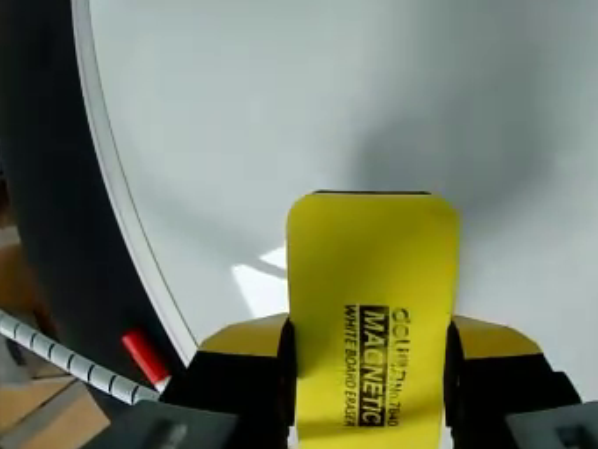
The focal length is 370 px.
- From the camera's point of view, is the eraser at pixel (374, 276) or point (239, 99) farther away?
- Point (239, 99).
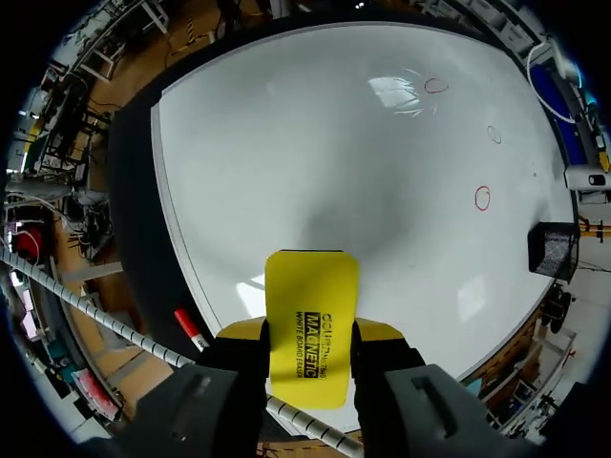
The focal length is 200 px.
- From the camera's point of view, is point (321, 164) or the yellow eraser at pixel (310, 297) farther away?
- Point (321, 164).
